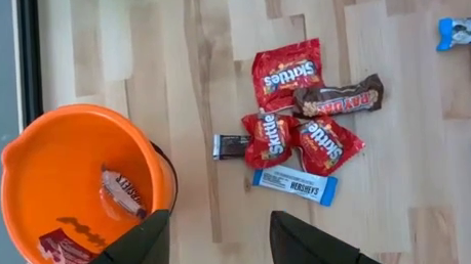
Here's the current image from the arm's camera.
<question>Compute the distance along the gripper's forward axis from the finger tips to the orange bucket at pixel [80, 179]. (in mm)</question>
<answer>278 mm</answer>
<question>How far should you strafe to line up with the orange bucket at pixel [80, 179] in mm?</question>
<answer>left by 145 mm</answer>
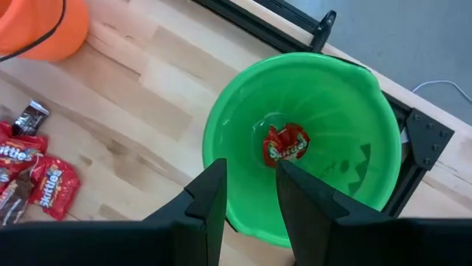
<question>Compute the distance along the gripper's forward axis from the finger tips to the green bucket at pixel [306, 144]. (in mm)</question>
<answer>182 mm</answer>
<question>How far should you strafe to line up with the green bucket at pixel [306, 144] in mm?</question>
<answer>right by 79 mm</answer>
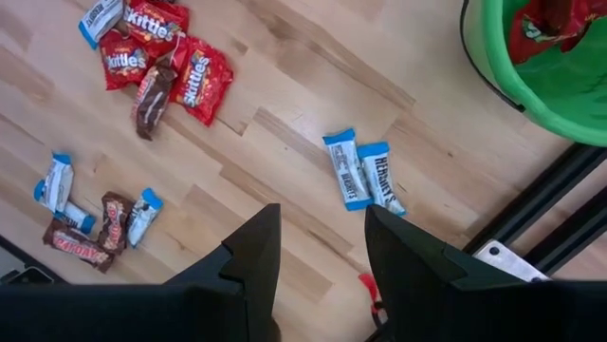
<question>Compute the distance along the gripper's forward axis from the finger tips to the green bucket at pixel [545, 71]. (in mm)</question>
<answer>199 mm</answer>
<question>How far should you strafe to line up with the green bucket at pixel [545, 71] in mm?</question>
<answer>right by 213 mm</answer>
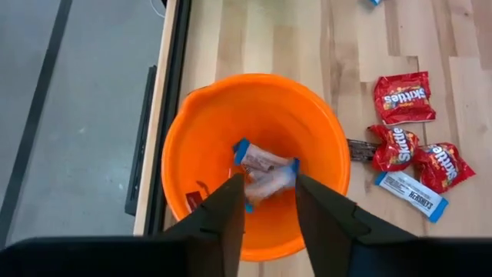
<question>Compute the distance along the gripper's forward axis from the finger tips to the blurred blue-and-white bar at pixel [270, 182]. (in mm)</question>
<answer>168 mm</answer>
